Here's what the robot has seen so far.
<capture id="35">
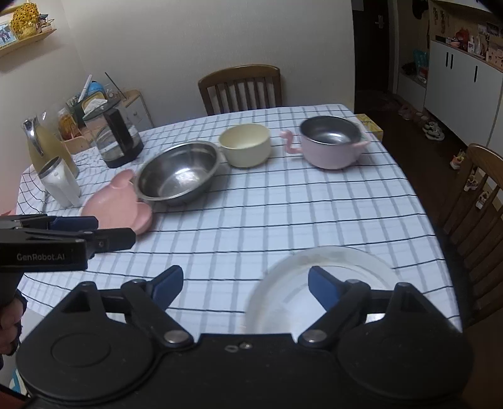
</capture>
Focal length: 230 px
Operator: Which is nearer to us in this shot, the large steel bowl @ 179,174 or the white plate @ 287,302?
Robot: The white plate
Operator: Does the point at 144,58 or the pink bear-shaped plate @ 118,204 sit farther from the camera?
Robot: The point at 144,58
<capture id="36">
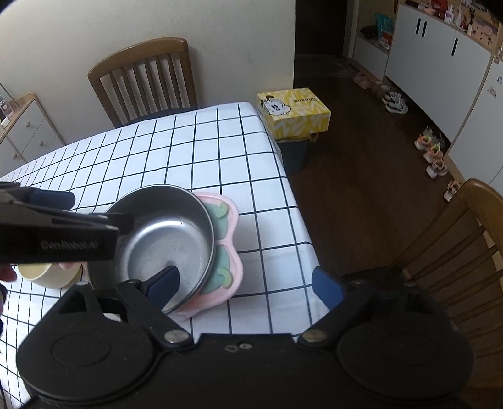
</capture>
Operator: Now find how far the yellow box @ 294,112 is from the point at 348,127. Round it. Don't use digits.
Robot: Eighty centimetres
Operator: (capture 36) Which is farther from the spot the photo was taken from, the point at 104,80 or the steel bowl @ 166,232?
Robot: The point at 104,80
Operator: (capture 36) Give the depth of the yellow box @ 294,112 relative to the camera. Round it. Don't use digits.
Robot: Ninety-three centimetres
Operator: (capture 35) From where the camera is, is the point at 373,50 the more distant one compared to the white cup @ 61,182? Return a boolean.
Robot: True
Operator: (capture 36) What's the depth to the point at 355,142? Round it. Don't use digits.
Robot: One hundred forty-two centimetres
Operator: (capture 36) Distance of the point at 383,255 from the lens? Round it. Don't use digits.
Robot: One hundred centimetres
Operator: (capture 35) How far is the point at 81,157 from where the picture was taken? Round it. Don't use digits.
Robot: Seventy-six centimetres
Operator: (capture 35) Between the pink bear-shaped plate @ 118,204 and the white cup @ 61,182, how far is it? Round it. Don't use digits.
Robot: Twenty centimetres
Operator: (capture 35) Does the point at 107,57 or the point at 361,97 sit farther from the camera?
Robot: The point at 361,97
